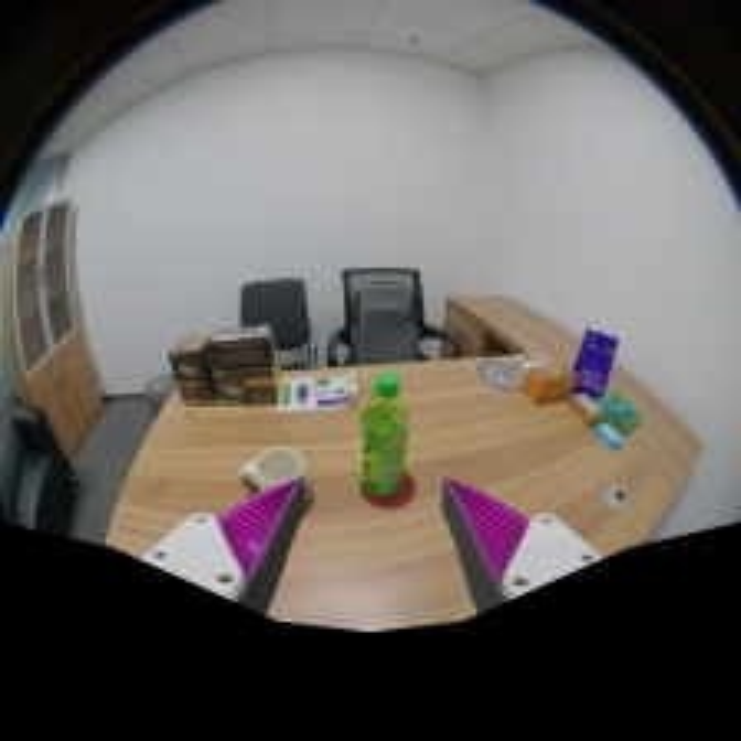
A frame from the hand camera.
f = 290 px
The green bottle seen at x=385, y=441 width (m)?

0.052 metres

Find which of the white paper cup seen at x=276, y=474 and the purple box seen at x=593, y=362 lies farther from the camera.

the purple box

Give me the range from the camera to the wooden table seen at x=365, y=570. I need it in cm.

31.0 centimetres

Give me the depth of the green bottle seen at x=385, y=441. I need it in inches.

14.5 inches

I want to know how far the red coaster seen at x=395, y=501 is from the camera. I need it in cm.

41.4 centimetres

